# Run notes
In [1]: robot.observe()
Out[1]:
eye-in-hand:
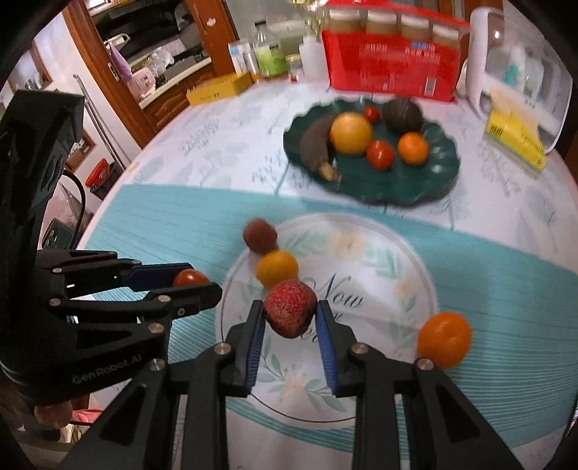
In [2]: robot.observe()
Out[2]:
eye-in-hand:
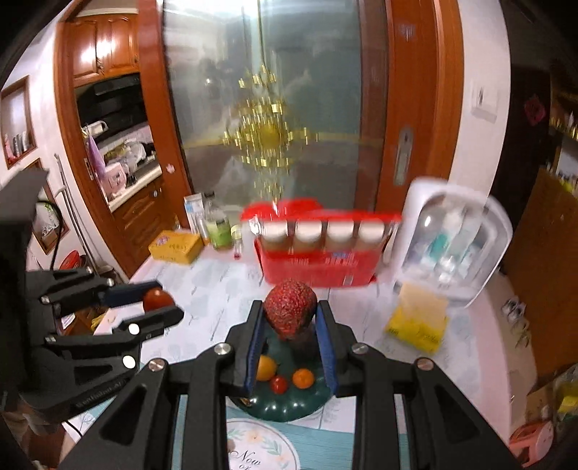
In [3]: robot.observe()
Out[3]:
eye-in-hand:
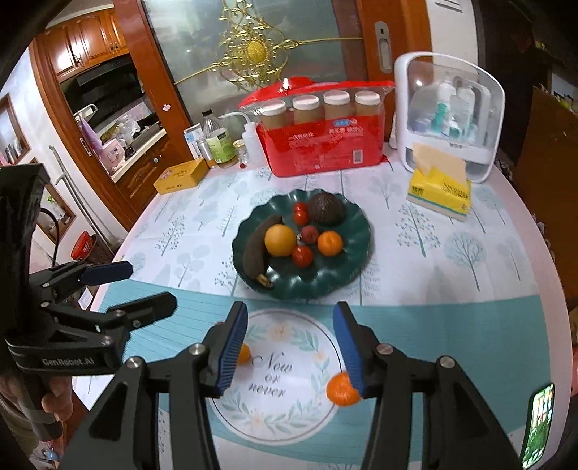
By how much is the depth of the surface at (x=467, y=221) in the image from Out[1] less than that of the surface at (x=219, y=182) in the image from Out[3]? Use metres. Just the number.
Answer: 0.41
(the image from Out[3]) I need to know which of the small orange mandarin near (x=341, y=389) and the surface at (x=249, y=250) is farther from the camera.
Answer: surface at (x=249, y=250)
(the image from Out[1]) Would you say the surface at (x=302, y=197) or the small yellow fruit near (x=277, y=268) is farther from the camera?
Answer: surface at (x=302, y=197)
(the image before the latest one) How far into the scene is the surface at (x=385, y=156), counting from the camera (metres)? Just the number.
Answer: 0.48
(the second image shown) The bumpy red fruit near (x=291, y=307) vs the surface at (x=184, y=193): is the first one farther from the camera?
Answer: no
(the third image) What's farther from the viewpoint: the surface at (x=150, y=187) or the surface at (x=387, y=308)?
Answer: surface at (x=150, y=187)
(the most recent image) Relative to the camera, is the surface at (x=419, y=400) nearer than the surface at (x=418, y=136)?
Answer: yes
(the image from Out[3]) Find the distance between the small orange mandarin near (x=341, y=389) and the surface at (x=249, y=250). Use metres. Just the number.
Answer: 0.25
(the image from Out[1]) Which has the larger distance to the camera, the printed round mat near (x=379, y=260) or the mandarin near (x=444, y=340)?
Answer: printed round mat
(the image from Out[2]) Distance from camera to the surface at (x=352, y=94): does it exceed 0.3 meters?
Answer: yes
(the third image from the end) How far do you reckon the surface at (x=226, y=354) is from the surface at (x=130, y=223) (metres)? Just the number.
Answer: 0.35
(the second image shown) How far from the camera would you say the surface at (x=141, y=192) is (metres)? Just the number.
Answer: 1.29
